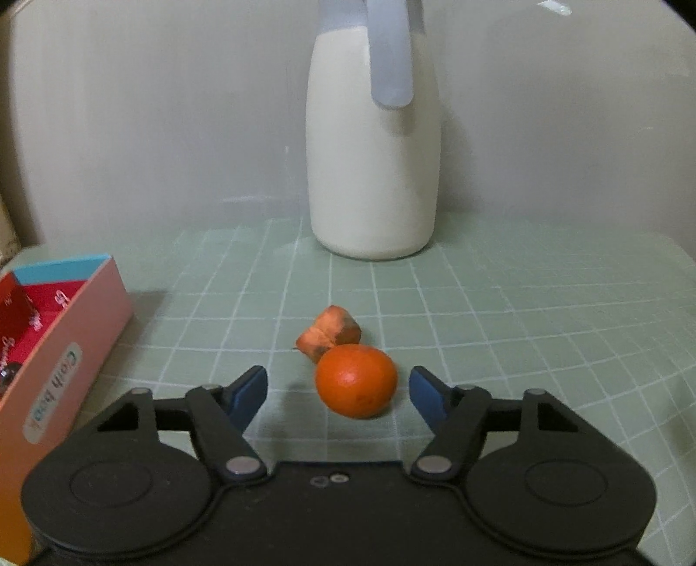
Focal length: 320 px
- Tell me which of the round orange seen at (x=356, y=380) and the orange fruit chunk seen at (x=329, y=336) sits nearer to the lens.
- The round orange.
- Using depth, how far is the tall cream thermos jug seen at (x=374, y=144) from the red-lined box seen at (x=65, y=348) (centimetres)?
- 26.7 cm.
- Could you estimate how far the point at (x=514, y=449) is from the camera (centimetres)?
- 6.0 cm.
- Between the red-lined box seen at (x=65, y=348) and the tall cream thermos jug seen at (x=374, y=144), which is further from where the shot was taken?
- The tall cream thermos jug.
- Please report the distance between the lens and the point at (x=486, y=416). Measure in centimetres.
- 8.3 cm.
